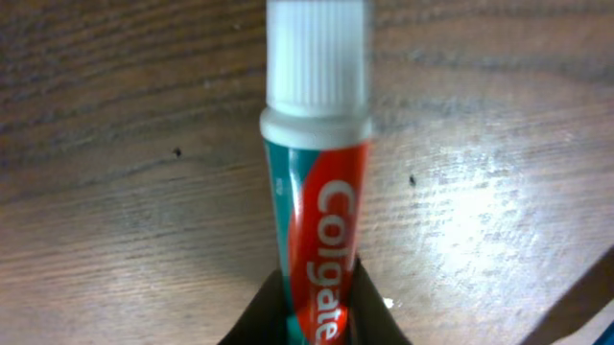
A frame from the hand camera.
Between the surface at [543, 280] and the surface at [406, 331], how far is it? In centimetres, please. A rough figure will do.
Somewhere around 5 cm.
Quick one: the surface at [556, 126] or the surface at [165, 325], which is farther out from the camera?
The surface at [165, 325] is farther.
Please compare the surface at [527, 52] and the surface at [406, 331] and say which is nearer to the camera.
It looks like the surface at [527, 52] is nearer.
Tell me the distance from the viewpoint to the surface at [421, 317]. In centimetres, please. A rough figure will do.
10 cm, roughly.
Camera-to-surface at [543, 280] range? In centimetres, please. A rough figure will do.
Looks like 9 cm.
Report the depth value at the surface at [212, 213]. In centimetres, please. A rough figure will do.
It's about 9 cm away.
